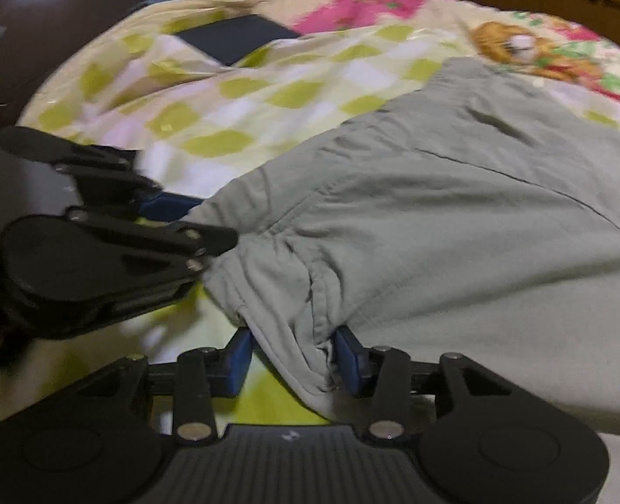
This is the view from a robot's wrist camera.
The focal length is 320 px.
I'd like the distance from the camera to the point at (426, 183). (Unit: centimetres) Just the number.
14.1

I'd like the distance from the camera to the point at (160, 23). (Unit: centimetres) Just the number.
41.5

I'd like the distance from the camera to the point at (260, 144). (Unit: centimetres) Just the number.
22.4

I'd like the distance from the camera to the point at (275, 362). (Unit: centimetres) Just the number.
11.3

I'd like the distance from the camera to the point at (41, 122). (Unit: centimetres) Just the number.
35.3

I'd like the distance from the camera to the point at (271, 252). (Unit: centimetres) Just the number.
14.4

